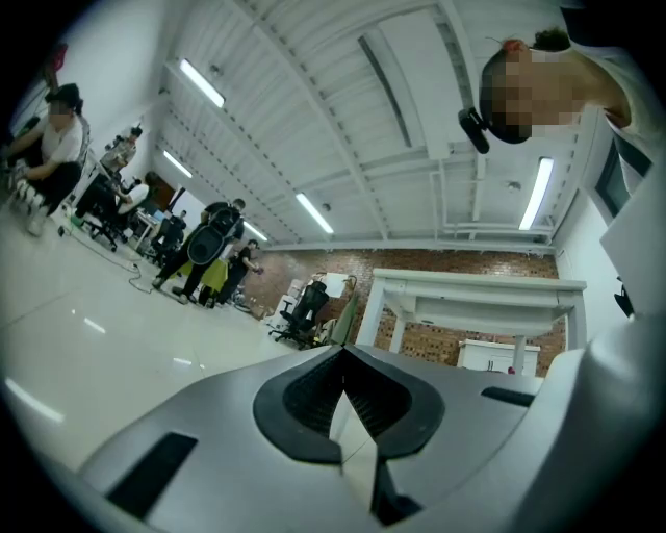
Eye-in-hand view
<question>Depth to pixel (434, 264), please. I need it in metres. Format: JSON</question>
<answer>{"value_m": 2.7}</answer>
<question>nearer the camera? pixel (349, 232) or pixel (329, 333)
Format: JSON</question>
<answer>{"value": "pixel (329, 333)"}</answer>
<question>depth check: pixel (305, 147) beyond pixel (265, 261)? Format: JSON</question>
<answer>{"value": false}</answer>
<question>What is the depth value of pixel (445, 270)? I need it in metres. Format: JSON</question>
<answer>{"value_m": 2.5}</answer>
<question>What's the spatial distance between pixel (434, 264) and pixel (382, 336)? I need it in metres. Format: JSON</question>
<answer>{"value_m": 1.6}</answer>
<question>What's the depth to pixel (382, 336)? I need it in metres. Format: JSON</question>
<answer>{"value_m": 2.5}</answer>
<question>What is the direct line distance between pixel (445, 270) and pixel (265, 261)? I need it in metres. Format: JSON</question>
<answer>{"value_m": 5.9}</answer>
